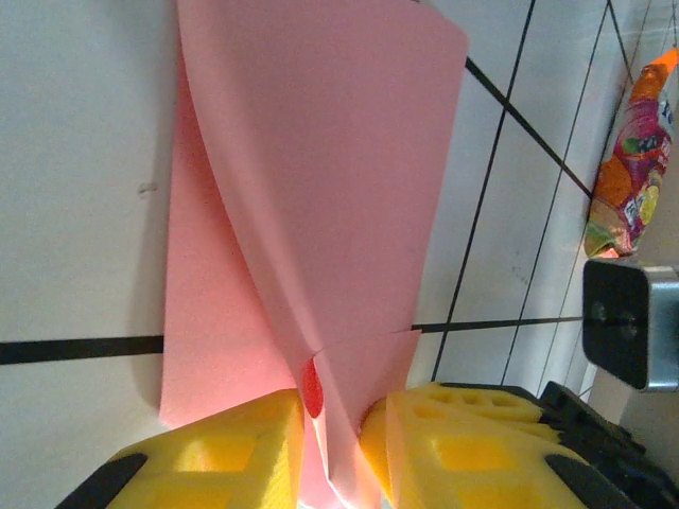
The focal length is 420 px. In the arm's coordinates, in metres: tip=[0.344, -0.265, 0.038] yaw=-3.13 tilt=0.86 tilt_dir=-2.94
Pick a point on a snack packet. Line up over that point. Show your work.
Snack packet: pixel (630, 177)
Where the gripper would land: (266, 364)
Offset right in the picture ≈ 0.313 m
Offset up in the picture ≈ 0.020 m
Picture right, in the arm's axes = (cos(yaw), sin(yaw)) = (cos(-3.13), sin(-3.13)) = (-1.000, -0.012)
Picture up, in the arm's axes = (-sin(yaw), cos(yaw)) = (0.012, -1.000)
Move = offset right × picture right + offset up × picture up = 0.313 × (-1.000, -0.012) + 0.020 × (0.012, -1.000) = (-0.313, -0.024) m
Goal = tip + move = (0.344, -0.265) + (-0.313, -0.024) = (0.031, -0.289) m
Length of the move = √((-0.313)² + (-0.024)²) = 0.314 m
Lined up already (within 0.02 m)? 0.314 ≥ 0.02, so no
